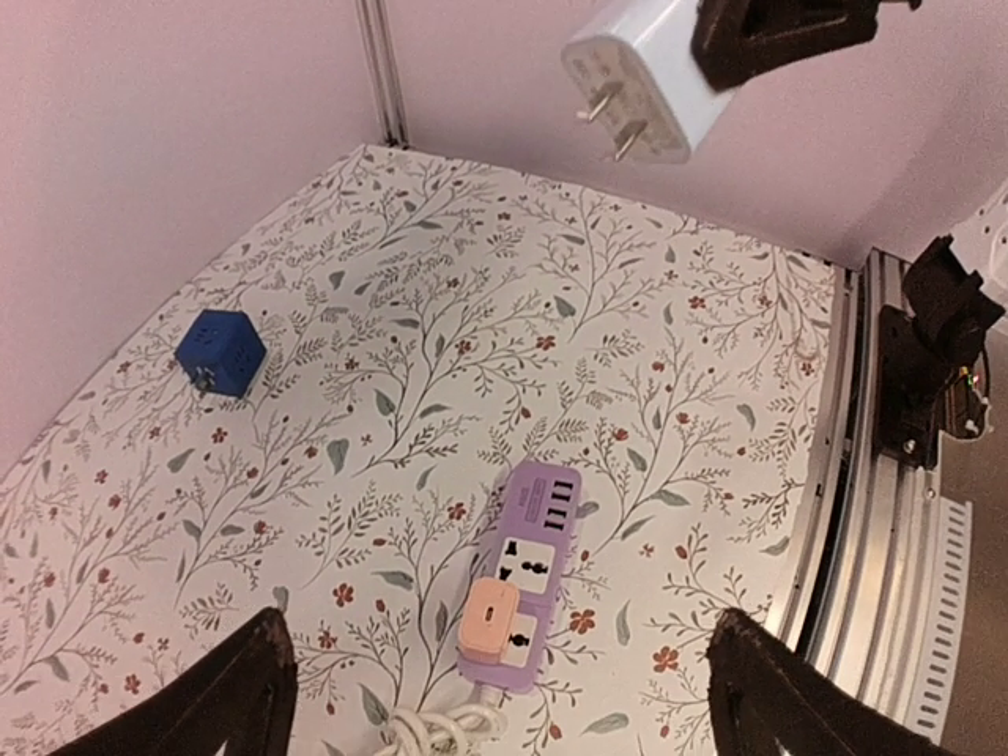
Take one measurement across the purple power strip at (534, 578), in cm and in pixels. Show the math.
Physical size ≈ 4.5 cm
Opposite edges: (491, 566), (558, 585)
Size in the image = √((558 - 491)² + (585 - 566)²) = 70 px
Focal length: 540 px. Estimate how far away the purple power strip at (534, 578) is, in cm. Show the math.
Distance from the camera = focal length · physical size / size in the image = 540 · 4.5 / 70 = 34.7 cm
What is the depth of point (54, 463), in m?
0.433
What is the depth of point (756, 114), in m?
0.527
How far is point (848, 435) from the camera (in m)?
0.416
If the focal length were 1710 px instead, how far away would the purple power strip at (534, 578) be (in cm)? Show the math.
Distance from the camera = focal length · physical size / size in the image = 1710 · 4.5 / 70 = 109.9 cm
